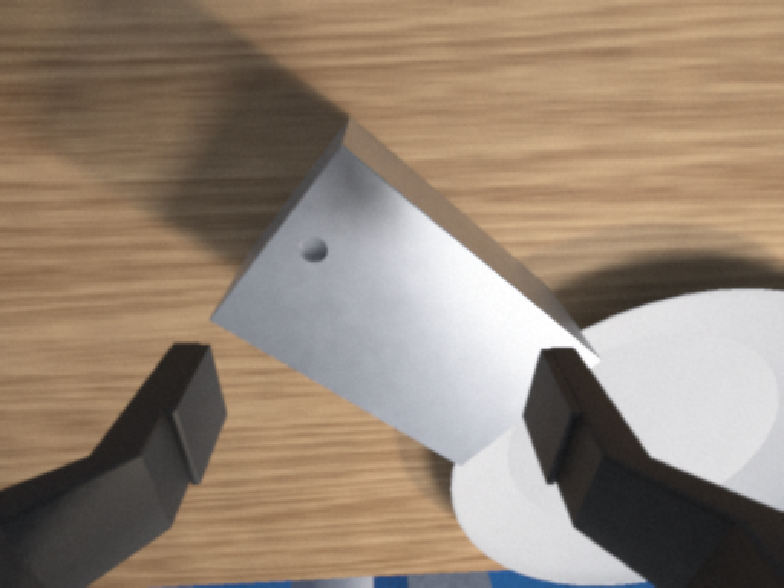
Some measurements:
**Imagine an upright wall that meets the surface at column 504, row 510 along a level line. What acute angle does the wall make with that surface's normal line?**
About 27°

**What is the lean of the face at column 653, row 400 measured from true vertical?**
About 90°

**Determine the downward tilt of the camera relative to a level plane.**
About 60°

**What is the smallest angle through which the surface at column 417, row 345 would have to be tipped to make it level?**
About 0°

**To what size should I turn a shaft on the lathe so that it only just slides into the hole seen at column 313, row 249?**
About 10 millimetres

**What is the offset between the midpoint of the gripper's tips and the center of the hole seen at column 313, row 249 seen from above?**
About 23 millimetres

